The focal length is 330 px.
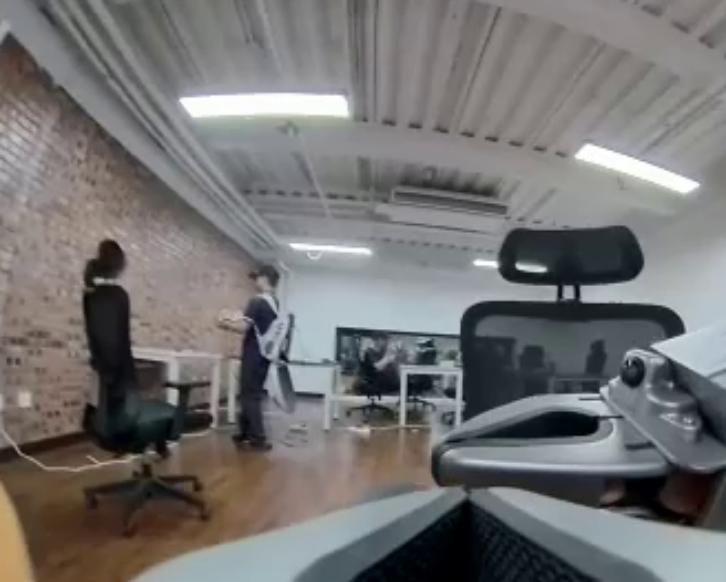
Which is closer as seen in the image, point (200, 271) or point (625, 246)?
point (625, 246)

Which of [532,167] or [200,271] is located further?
[200,271]

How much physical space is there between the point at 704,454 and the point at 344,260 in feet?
16.859

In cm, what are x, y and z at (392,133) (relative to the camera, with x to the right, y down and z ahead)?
(22.5, -145.1, 297.6)

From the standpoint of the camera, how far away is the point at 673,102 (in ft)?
5.619

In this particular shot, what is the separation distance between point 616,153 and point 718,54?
1035mm

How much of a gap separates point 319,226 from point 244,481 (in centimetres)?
368.3

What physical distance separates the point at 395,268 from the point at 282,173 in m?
2.088

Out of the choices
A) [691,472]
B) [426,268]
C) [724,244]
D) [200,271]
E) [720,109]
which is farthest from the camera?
[426,268]

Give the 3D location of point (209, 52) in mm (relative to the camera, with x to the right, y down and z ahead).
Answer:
(-1264, -1814, 2327)

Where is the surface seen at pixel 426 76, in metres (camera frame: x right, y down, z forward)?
(0.407, -1.681, 2.366)

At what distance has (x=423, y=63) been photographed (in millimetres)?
2233

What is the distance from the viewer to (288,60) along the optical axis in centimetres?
240.3

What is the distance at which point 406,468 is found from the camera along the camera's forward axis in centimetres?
232.3

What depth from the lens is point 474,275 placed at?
16.440 feet

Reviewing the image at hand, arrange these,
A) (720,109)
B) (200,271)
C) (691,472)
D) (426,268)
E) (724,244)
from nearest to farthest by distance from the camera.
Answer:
(691,472) → (720,109) → (724,244) → (200,271) → (426,268)

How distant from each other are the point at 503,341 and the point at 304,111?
6.703 feet

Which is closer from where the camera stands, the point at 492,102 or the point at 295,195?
the point at 492,102

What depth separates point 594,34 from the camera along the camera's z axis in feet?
4.321

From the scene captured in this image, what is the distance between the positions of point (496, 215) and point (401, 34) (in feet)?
7.973

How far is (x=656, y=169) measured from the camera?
1.853 meters

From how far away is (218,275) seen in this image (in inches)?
177.45

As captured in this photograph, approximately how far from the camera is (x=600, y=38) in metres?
1.326
